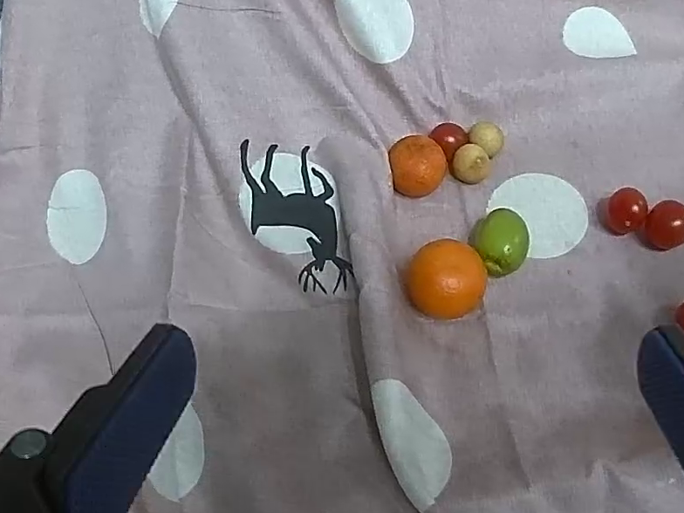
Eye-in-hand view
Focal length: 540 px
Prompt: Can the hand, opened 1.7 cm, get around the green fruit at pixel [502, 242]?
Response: no

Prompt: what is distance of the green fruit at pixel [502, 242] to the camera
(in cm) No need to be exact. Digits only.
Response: 31

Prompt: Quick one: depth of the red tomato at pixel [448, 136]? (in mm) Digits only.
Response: 376

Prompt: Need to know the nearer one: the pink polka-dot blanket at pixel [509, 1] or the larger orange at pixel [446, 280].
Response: larger orange

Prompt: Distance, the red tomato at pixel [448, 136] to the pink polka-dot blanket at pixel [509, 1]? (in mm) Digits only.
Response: 140

